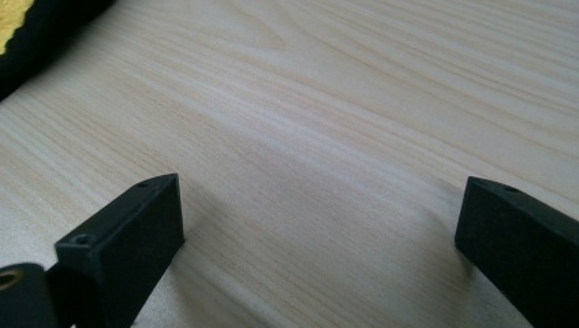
- nearer item, the surface at <180, 226> vs the surface at <29, 43>: the surface at <180, 226>
- the surface at <518, 291> or the surface at <157, 48> farther away: the surface at <157, 48>
- the surface at <157, 48> → the surface at <180, 226> length: 0.10m
- camera-to-surface at <189, 51> distance: 0.14m
- the surface at <290, 189> distance from lens: 0.11m
- dist the surface at <29, 43> to the surface at <111, 174>: 0.08m
